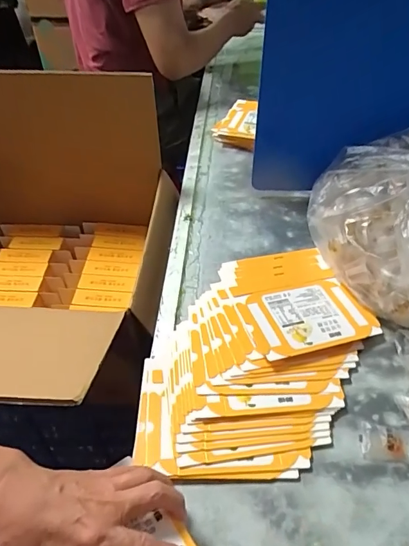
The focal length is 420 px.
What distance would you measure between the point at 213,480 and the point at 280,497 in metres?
0.068

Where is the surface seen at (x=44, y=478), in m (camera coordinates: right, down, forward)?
(-0.130, 0.166, 0.340)

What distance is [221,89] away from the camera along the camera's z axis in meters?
1.127

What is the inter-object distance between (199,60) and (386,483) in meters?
0.916

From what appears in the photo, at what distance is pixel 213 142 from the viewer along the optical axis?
35.09 inches

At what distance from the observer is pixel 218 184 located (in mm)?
792

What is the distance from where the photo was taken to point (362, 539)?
0.389 m

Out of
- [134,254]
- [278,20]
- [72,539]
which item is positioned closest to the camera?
[72,539]

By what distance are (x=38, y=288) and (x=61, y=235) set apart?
0.141 meters

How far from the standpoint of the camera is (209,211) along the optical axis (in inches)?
28.78

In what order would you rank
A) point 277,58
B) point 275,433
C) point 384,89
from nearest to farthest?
point 275,433 → point 277,58 → point 384,89

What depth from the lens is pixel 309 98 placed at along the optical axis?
26.47 inches

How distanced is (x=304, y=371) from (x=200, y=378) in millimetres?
121

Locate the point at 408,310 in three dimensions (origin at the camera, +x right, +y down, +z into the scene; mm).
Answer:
(247, 45, 509)

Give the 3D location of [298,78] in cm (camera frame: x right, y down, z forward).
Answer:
(13.8, -28.7, 62.3)

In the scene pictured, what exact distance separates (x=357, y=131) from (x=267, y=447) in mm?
567

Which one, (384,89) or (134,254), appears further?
(134,254)

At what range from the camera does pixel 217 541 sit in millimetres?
392

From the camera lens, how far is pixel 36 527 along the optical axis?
0.313 meters

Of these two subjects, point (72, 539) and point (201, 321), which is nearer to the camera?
point (72, 539)

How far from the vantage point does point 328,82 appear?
25.21 inches

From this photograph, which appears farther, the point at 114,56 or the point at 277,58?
the point at 114,56

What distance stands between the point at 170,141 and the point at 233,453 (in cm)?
91.5
